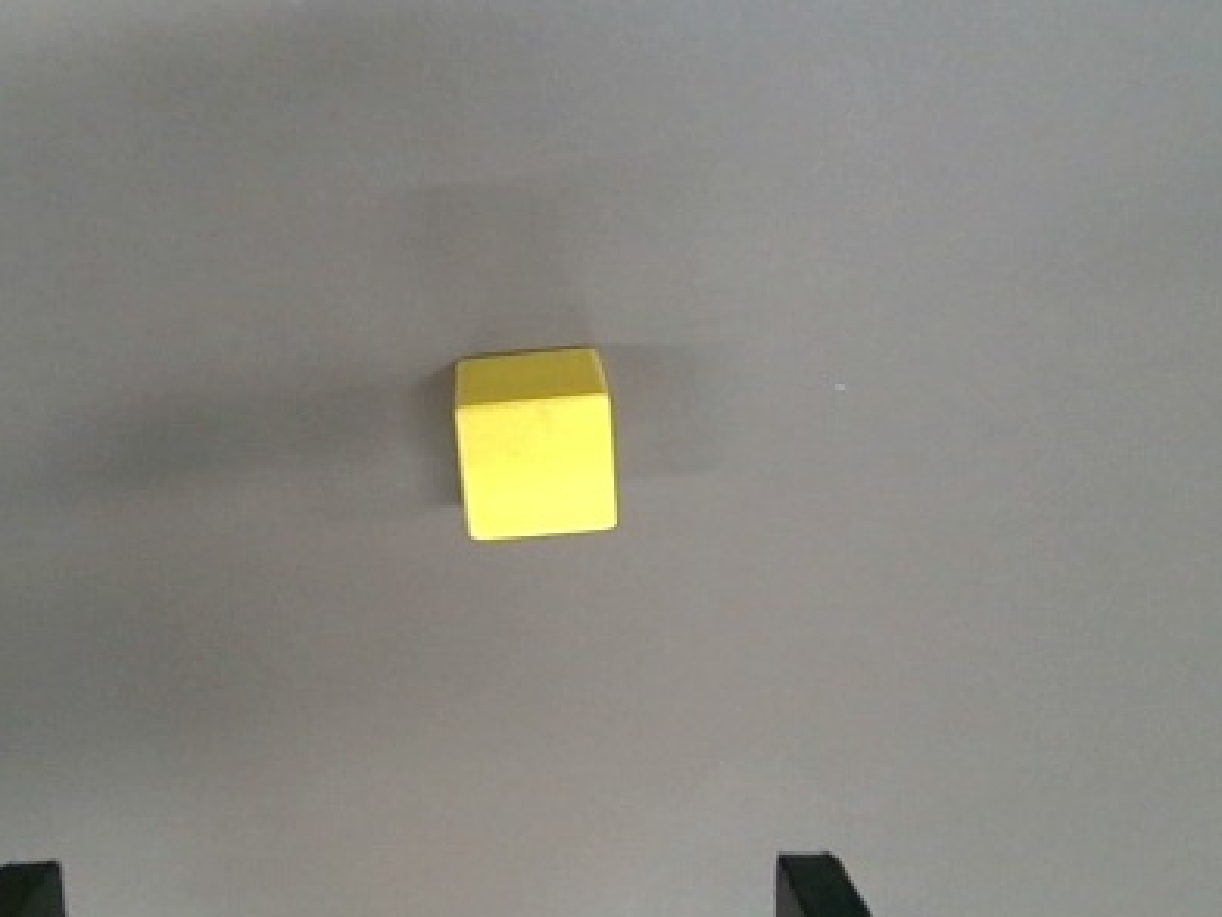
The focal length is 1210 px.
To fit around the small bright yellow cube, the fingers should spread 5 centimetres.
